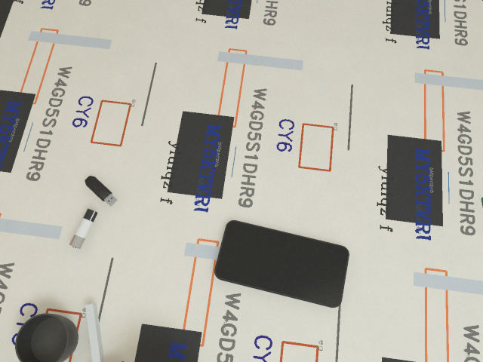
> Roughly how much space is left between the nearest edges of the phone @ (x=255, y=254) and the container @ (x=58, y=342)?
Approx. 17 centimeters.
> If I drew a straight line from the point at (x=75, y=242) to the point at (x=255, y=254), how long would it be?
Approx. 22 centimeters.
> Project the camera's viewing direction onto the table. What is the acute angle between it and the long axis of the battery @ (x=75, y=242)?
Approx. 22°.
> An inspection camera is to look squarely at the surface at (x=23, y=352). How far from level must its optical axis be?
Approx. 2°.
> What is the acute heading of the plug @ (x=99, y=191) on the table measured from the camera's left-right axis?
Approx. 42°.
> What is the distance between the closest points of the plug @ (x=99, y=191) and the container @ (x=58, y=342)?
Approx. 14 centimeters.
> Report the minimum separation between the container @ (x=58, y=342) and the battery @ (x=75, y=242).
Approx. 8 centimeters.
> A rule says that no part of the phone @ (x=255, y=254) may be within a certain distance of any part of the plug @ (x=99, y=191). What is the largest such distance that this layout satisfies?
Approx. 15 centimeters.
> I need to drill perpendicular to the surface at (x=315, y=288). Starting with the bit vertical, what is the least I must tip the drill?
Approx. 0°.
